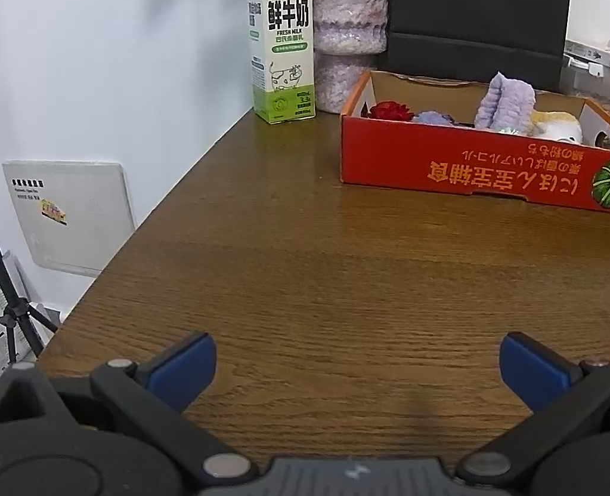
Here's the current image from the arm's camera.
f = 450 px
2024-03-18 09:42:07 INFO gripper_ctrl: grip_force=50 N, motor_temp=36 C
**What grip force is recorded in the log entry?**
50 N

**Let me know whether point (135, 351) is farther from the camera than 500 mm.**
No.

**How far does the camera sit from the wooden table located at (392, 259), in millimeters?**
338

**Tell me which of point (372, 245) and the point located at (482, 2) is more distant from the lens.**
point located at (482, 2)

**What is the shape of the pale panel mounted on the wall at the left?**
Roughly rectangular, with rounded corners

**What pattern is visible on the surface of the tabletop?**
Brown wood grain

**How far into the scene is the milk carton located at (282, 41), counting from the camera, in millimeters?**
549

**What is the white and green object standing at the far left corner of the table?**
It is a carton of fresh milk.

